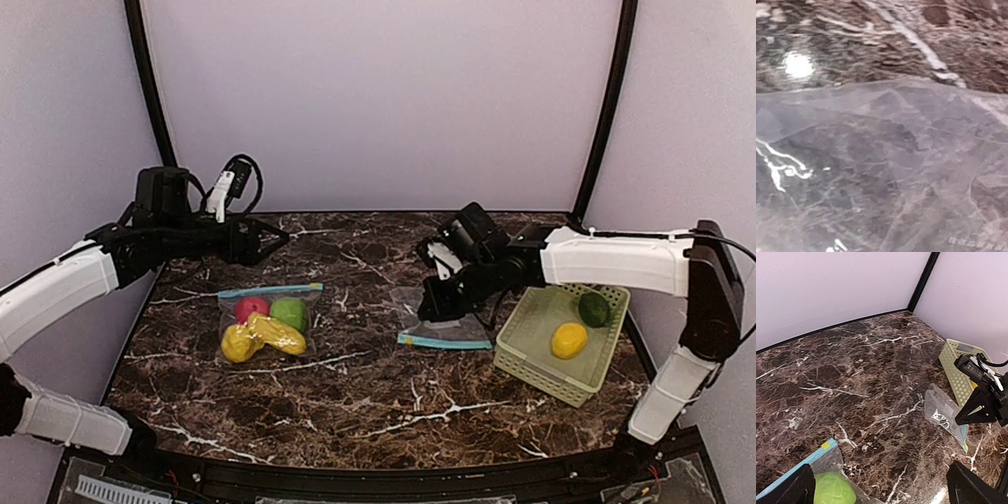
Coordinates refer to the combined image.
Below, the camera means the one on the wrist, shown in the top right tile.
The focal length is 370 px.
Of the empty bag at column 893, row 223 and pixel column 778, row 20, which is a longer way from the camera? Pixel column 778, row 20 is deeper.
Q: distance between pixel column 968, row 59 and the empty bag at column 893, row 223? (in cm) 9.4 centimetres or so.
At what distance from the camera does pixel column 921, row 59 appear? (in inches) Looks like 8.0 inches.
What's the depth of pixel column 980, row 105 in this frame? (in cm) Somewhere near 19.3 centimetres.
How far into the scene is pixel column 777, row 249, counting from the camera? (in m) 0.175 metres, roughly.
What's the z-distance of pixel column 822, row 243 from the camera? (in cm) Somewhere near 17.9 centimetres.
